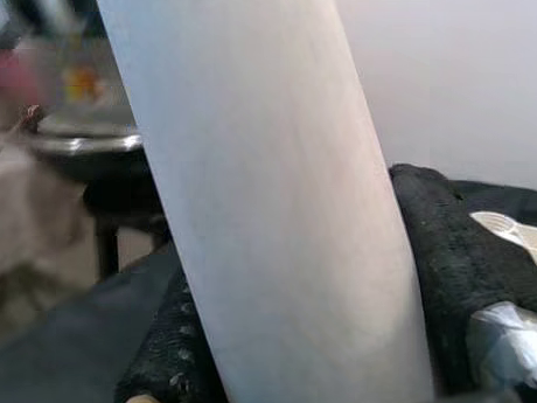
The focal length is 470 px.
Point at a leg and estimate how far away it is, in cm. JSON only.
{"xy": [256, 171], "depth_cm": 5.7}
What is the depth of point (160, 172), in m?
0.06
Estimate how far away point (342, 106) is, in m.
0.06
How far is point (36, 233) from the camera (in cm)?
116.5
